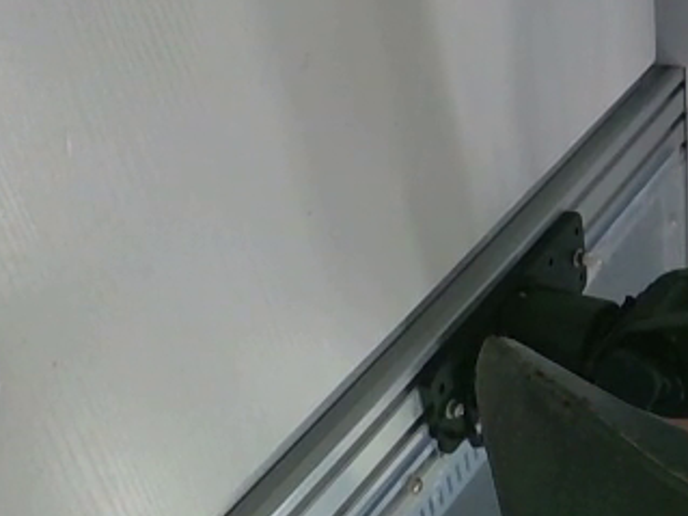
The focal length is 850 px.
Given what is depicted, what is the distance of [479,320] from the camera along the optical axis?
0.55 metres

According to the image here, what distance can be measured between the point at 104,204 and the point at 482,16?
10.95 inches

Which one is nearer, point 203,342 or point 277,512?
point 203,342

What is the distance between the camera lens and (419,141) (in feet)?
1.56

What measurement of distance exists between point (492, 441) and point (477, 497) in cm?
50.1

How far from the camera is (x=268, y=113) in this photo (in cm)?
37.7

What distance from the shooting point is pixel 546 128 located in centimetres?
59.3

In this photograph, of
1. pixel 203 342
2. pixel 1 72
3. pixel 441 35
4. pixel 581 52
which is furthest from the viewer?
pixel 581 52

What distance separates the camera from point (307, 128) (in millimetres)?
400

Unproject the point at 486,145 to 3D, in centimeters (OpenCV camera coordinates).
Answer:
(8.6, -6.9, 53.4)

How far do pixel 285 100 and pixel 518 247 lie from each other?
0.820 ft

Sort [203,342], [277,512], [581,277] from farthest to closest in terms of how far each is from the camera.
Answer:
[581,277], [277,512], [203,342]

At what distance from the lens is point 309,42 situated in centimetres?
38.9

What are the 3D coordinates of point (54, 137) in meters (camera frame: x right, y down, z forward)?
(-0.104, -0.044, 0.293)

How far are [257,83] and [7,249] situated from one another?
137mm

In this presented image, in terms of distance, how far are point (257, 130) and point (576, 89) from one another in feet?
1.05

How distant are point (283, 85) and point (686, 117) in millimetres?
525

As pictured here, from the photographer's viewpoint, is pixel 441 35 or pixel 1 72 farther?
pixel 441 35

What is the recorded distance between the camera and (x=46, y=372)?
0.31 meters

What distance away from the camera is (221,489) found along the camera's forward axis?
40.4 centimetres

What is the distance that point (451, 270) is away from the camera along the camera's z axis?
20.99 inches

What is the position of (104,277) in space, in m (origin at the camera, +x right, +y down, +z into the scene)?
(-0.094, 0.008, 0.323)
